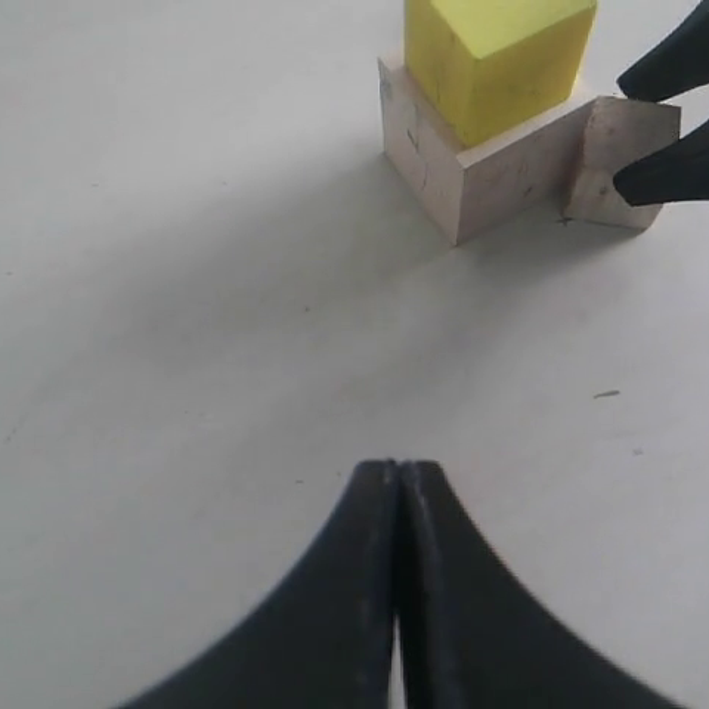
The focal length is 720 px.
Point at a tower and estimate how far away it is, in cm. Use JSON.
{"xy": [482, 105], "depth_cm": 32.3}
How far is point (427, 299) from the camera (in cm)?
40.3
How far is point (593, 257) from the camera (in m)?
0.411
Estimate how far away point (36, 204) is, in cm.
43.3
